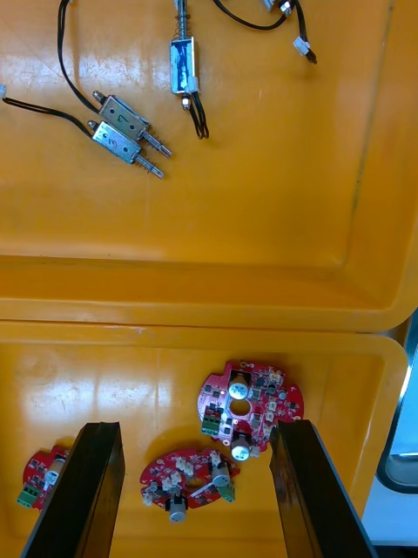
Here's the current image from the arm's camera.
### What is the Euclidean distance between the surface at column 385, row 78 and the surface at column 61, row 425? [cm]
~37.4 centimetres

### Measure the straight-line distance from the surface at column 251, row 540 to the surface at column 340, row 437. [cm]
~18.3 centimetres

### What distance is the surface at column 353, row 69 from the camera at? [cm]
~22.2 centimetres

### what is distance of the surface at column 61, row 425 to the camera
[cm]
~31.1 centimetres

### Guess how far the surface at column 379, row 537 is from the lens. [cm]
~36.9 centimetres

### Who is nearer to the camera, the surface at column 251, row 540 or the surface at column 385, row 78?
The surface at column 385, row 78

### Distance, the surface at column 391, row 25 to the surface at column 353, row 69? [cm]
~3.1 centimetres

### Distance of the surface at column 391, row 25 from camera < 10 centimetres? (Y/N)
N

